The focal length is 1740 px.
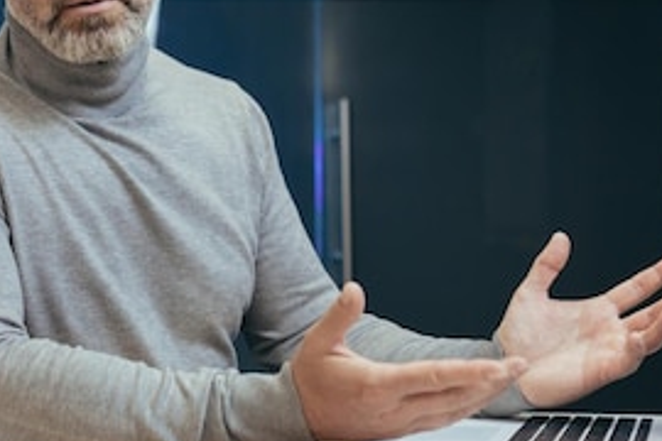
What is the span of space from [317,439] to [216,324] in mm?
472

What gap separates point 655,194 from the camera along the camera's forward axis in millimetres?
4418

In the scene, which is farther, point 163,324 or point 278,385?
point 163,324

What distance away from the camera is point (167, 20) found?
4261mm

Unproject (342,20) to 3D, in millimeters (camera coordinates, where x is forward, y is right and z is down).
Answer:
(4321, 27, -497)

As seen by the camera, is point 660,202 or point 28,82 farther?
point 660,202

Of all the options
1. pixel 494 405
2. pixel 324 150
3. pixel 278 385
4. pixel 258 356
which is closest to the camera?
pixel 278 385

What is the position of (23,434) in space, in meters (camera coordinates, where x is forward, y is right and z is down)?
(1.41, -0.24, 0.17)

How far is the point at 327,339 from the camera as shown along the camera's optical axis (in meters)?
1.27

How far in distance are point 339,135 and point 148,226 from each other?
101 inches

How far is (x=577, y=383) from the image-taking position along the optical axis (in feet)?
4.95

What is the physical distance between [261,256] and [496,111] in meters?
2.54

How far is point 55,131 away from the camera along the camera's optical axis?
1724 millimetres

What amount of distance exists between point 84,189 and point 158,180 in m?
0.09

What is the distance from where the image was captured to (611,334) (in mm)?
1530

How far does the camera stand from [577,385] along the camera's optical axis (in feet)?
4.96

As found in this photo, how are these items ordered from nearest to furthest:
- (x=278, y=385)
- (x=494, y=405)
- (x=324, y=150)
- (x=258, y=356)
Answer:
(x=278, y=385) < (x=494, y=405) < (x=258, y=356) < (x=324, y=150)

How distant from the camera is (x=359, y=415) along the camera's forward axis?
50.8 inches

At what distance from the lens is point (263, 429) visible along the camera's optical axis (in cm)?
134

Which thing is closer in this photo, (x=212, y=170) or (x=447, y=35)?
(x=212, y=170)

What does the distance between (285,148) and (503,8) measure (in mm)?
657

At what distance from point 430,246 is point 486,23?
22.9 inches

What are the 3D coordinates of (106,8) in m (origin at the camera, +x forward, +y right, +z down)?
(1.71, -0.22, -0.21)
